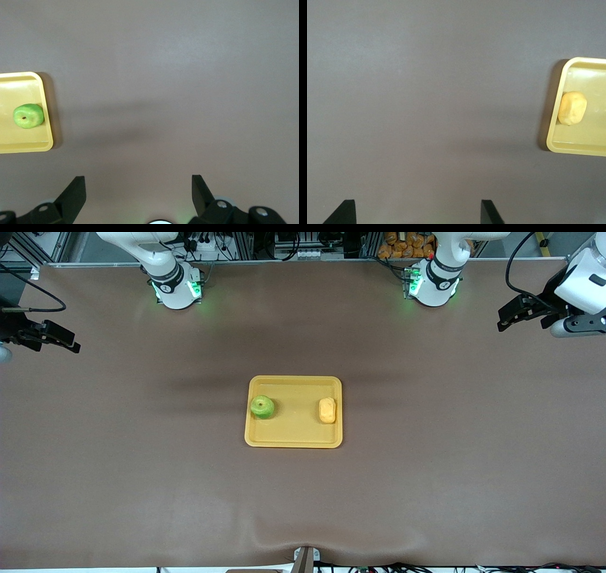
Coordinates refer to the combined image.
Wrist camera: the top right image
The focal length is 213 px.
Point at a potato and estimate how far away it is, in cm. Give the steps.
Position in the image: (572, 107)
Opposite edges: (567, 126), (576, 91)
Size in the image = √((576 − 567)² + (126 − 91)²) = 36 px
Physical size ≈ 9.3 cm
Depth = focal length × physical size ÷ size in the image = 213 × 9.3 ÷ 36 = 55.0 cm
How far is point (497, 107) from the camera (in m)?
0.604
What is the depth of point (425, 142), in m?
0.634
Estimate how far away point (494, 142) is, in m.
0.628
